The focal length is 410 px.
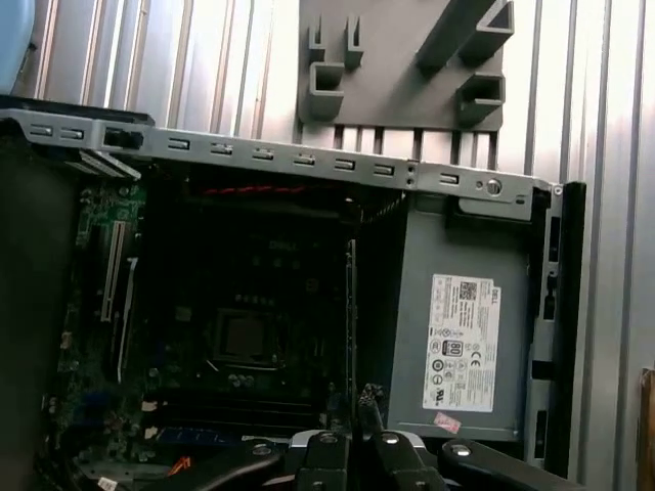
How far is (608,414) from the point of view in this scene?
1.329 ft

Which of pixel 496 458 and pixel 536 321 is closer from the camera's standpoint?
pixel 496 458

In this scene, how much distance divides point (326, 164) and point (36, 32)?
0.345 meters

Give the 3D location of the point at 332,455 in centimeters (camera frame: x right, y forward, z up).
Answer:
(0.2, 10.4, -5.3)

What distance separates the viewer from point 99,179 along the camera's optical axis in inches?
14.09

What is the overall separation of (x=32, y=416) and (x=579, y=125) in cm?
57.5

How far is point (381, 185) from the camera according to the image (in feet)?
0.737

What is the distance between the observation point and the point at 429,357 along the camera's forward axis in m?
0.235

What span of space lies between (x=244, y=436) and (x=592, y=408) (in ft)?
1.125

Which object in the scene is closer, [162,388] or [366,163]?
[366,163]

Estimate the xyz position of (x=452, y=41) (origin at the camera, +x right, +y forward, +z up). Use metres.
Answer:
(0.111, 0.352, 0.184)

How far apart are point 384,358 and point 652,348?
341mm

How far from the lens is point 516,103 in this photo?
1.363 ft

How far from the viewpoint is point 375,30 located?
39.9 cm

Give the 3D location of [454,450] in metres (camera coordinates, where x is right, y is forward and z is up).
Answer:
(0.034, 0.107, -0.053)

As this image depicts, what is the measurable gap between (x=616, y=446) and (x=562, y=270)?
29.5 cm

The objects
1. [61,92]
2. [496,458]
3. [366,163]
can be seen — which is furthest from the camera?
[61,92]

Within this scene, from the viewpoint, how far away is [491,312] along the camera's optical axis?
240 mm

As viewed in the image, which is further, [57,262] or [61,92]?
[61,92]

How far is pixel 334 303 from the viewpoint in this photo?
0.372m

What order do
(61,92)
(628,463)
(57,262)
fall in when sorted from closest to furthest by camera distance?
(57,262) → (61,92) → (628,463)

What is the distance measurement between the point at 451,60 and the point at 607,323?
311mm

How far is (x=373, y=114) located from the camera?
39.5cm
